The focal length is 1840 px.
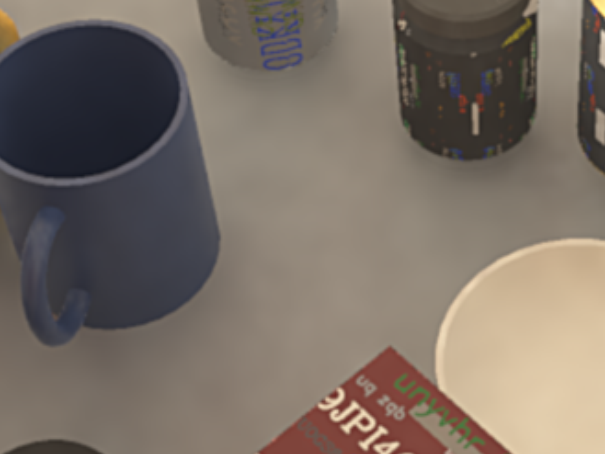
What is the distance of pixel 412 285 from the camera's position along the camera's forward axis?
802 millimetres

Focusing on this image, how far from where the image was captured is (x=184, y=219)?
30.36 inches

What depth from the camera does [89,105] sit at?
0.812 m

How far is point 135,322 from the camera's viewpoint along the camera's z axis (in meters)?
0.801

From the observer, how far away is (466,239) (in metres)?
0.814

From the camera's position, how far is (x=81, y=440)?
30.41 inches
